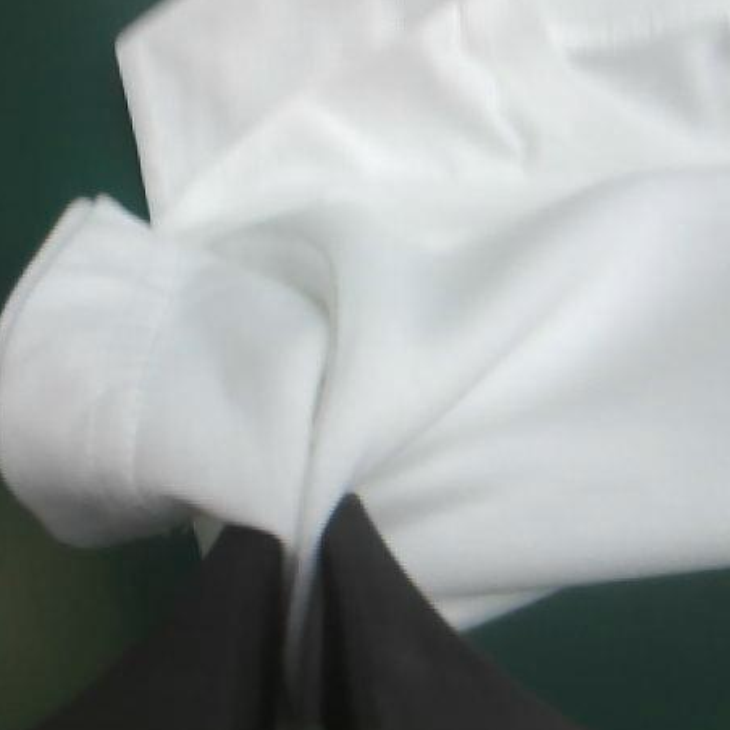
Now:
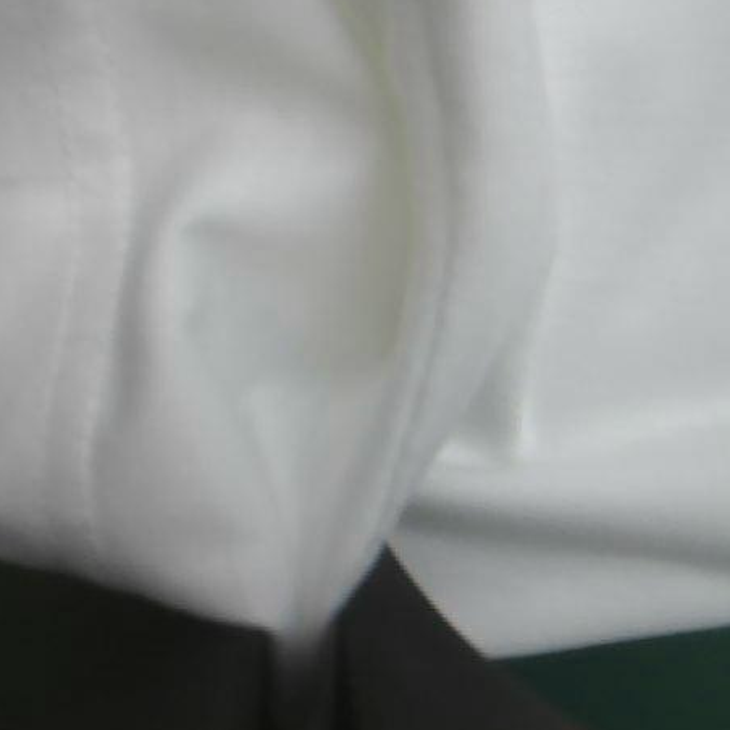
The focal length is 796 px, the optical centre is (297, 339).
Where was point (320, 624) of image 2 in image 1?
moved
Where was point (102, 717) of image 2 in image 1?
on the gripper
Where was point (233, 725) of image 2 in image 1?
on the gripper
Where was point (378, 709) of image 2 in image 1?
on the gripper
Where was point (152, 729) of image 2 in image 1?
on the gripper
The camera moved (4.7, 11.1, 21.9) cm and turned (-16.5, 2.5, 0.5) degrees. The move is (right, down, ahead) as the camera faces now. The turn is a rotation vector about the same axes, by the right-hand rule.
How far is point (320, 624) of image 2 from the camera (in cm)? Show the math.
Same point in image 1: it moved, so can't triangulate
Estimated depth ≈ 8.7 cm
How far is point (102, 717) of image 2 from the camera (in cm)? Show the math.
Same point in image 1: it moves with the camera, so can't triangulate
Estimated depth ≈ 6.5 cm
